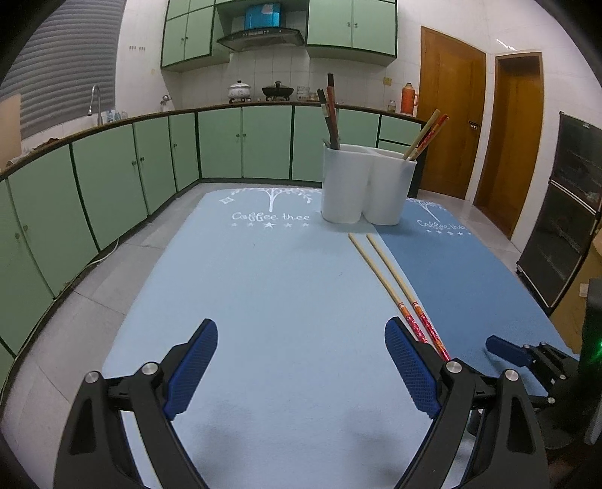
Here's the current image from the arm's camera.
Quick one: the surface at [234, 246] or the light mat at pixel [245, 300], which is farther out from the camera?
the surface at [234, 246]

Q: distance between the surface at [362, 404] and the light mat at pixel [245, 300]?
0.5 feet

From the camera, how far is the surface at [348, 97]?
6.4 feet

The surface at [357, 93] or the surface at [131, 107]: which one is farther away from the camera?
the surface at [357, 93]

